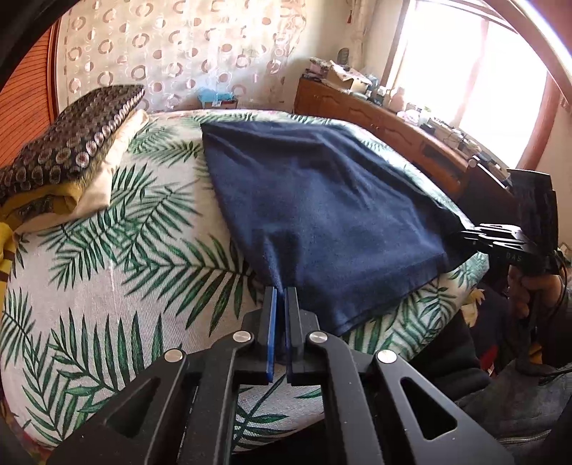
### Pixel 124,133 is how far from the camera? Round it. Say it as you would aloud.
twenty-two centimetres

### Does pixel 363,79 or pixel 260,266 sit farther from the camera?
pixel 363,79

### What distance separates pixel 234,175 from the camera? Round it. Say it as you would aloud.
twenty-one centimetres

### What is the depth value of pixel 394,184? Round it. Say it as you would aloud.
twenty-five centimetres

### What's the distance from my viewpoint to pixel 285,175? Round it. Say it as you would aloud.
twenty-two centimetres

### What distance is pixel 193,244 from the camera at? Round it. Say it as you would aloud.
sixteen centimetres

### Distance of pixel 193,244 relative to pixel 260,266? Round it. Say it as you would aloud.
six centimetres

